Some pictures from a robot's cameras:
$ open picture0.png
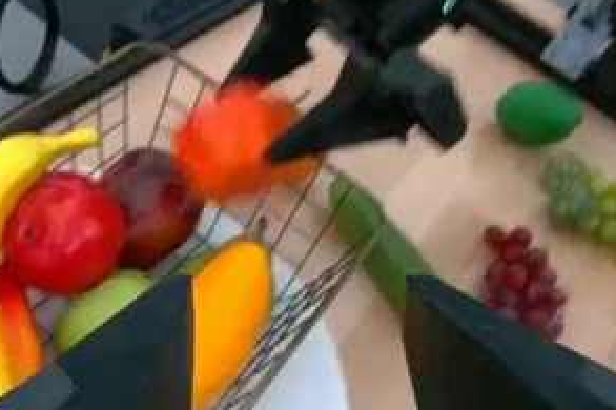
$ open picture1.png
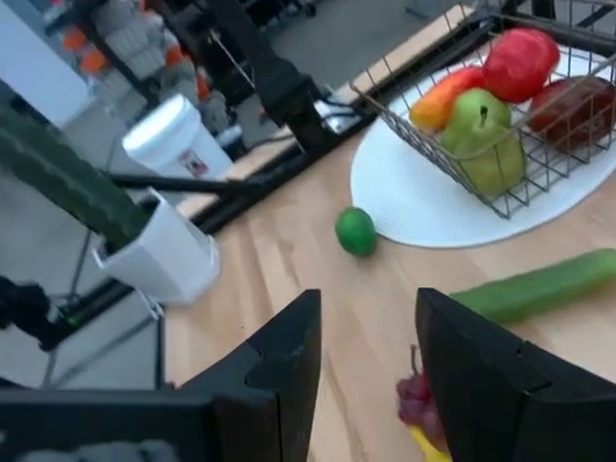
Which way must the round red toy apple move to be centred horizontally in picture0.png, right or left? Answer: right
